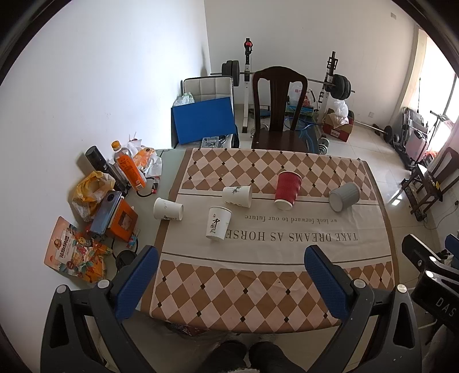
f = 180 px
A gripper closing on the red cup @ (287,190) needs an opening of about 75 millimeters.
As far as I can tell, the red cup @ (287,190) is 543 millimeters from the camera.
